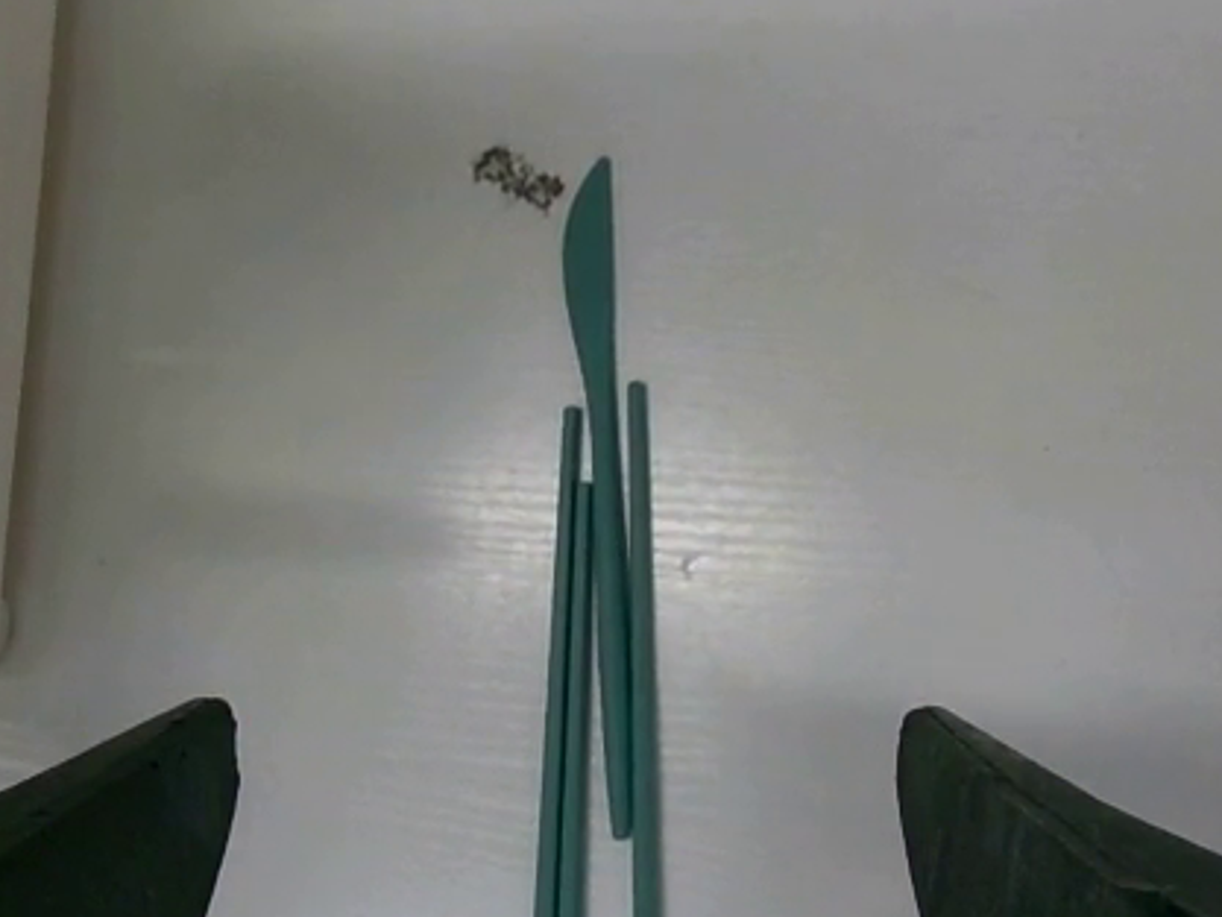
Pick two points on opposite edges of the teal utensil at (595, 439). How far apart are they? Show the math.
Actual size ≈ 18.4 cm
Endpoints: (585, 180), (612, 833)
Size in pixels = √((612 − 585)² + (833 − 180)²) = 654 px
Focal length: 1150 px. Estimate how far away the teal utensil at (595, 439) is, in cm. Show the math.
Distance from the camera = focal length × actual size / size in pixels = 1150 × 18.4 / 654 = 32.4 cm
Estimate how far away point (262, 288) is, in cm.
35.6
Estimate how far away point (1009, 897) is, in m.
0.106
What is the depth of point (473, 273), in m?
0.336
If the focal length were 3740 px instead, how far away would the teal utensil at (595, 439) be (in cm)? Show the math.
Distance from the camera = focal length × actual size / size in pixels = 3740 × 18.4 / 654 = 105.2 cm
